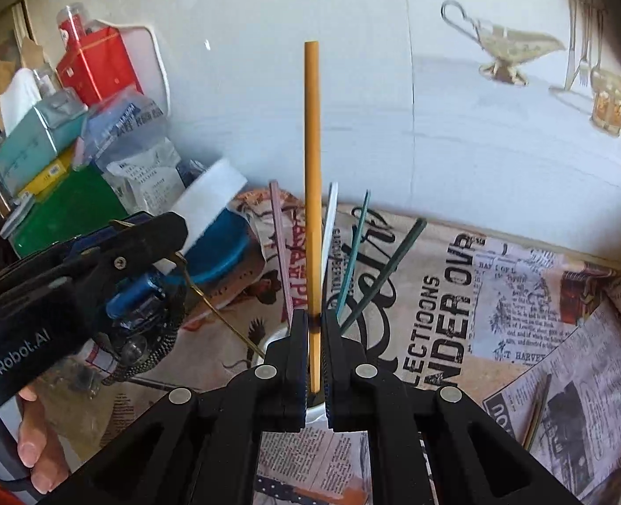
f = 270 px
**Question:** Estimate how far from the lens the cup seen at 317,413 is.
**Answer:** It's about 18.9 cm away.

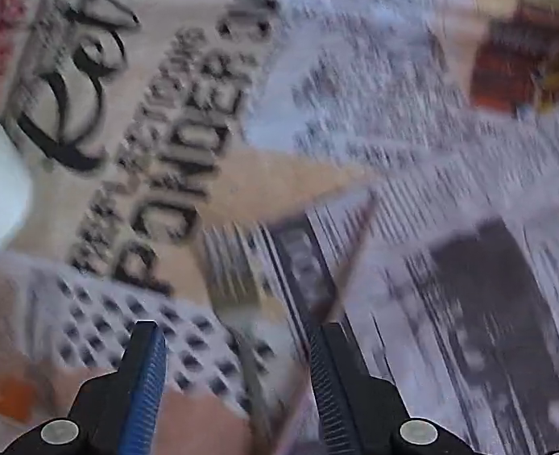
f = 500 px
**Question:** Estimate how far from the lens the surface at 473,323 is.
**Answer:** It's about 25.6 cm away.

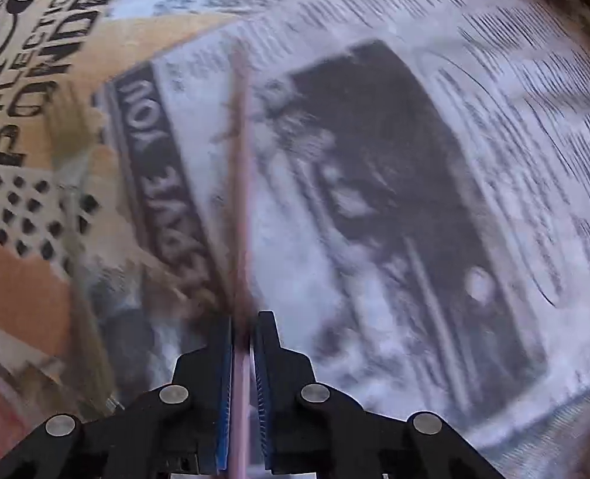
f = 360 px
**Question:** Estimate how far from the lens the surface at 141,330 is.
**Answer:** It's about 12.8 cm away.

